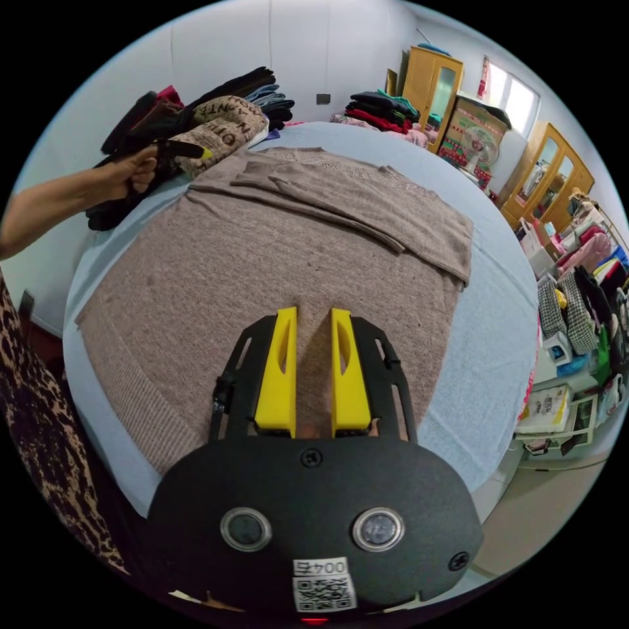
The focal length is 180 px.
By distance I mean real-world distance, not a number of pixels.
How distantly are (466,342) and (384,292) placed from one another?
0.110 metres

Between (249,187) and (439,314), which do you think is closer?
(439,314)

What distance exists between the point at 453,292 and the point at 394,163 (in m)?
0.375

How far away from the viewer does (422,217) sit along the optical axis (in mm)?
229

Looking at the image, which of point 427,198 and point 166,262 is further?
point 427,198

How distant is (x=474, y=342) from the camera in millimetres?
156

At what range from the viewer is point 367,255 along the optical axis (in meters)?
0.190

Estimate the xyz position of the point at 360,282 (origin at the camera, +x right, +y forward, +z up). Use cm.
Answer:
(4.4, 17.6, 3.6)

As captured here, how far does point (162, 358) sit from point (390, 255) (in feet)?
0.879

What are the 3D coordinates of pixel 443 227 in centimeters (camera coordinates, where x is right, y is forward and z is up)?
(19.9, 22.0, 14.0)

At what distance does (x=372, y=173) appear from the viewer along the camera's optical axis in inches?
11.10

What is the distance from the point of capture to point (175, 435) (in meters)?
0.114

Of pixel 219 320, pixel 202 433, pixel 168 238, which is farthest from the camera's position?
pixel 168 238

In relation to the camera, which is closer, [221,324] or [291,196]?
[221,324]

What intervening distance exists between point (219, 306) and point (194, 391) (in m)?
0.083

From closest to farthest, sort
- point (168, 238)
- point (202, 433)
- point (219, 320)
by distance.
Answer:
point (202, 433) < point (219, 320) < point (168, 238)

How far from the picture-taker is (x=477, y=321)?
0.167 metres

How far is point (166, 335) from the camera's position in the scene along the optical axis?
14.9 cm

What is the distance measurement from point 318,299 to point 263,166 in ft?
0.973

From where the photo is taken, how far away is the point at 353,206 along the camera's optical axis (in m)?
0.219

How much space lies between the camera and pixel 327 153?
320 millimetres

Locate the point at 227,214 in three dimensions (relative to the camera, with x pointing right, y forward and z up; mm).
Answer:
(-125, 217, 147)

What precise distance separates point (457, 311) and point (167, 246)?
386 millimetres
